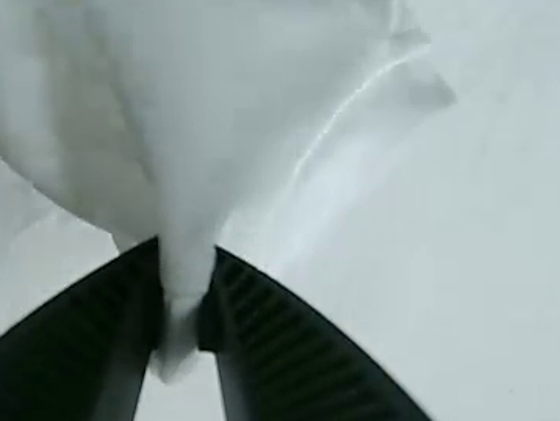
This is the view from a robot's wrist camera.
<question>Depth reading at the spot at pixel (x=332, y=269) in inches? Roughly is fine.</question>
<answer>About 10 in</answer>
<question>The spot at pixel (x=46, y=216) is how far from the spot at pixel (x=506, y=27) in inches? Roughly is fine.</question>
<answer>About 6 in</answer>
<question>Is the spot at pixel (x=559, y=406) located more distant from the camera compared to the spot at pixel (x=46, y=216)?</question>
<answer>Yes</answer>
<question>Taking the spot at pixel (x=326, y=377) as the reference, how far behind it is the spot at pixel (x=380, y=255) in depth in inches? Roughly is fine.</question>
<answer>About 6 in</answer>
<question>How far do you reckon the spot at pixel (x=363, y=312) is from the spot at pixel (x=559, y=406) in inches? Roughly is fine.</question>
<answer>About 3 in</answer>
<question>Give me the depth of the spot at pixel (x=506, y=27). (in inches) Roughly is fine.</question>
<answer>About 9 in</answer>
